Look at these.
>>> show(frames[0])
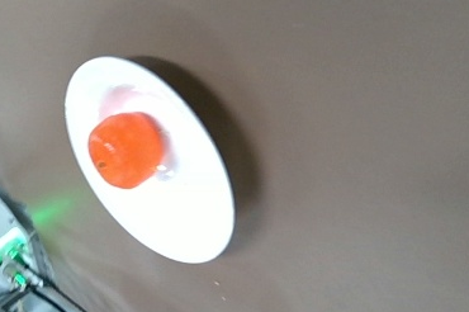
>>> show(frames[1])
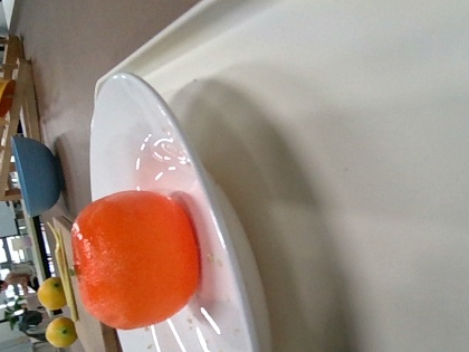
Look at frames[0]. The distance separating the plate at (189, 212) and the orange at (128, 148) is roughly 9.0 cm.
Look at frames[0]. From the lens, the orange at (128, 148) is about 43.1 cm away.
